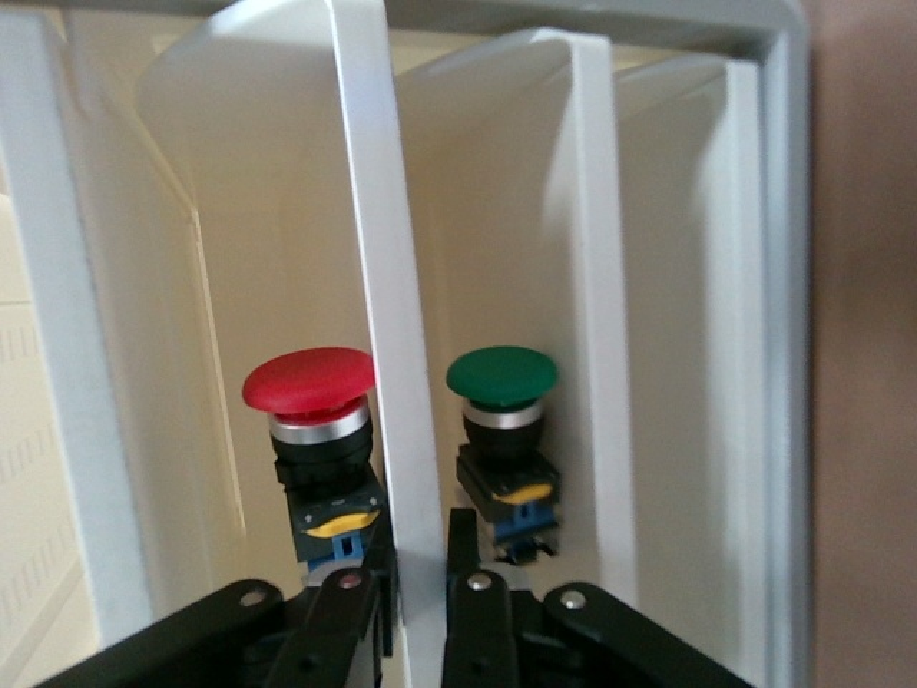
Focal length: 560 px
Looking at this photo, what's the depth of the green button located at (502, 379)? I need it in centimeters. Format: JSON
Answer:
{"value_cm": 18.7}
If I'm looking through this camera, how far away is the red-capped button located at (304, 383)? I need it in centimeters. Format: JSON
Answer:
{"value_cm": 16.4}
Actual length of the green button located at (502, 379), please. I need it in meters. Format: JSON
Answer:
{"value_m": 0.038}
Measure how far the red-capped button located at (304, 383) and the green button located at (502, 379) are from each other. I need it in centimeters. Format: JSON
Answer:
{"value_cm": 6.4}
